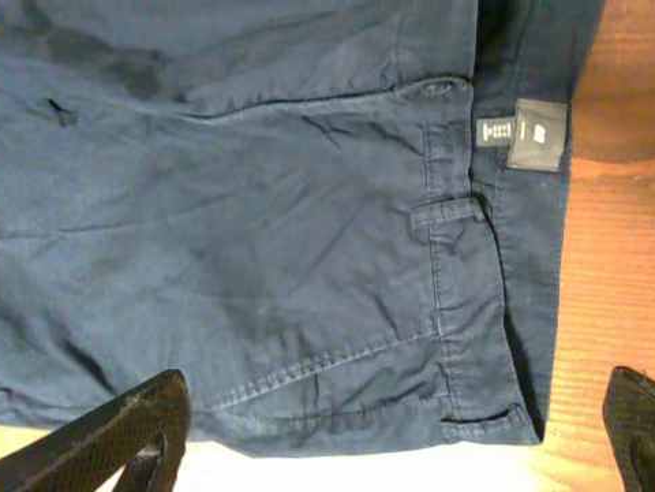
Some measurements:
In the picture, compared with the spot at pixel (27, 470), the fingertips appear higher.
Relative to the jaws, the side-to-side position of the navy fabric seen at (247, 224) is 4 inches left.
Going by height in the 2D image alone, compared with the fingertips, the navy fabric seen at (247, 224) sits higher.
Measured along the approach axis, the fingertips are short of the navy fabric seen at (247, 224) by 8 inches.
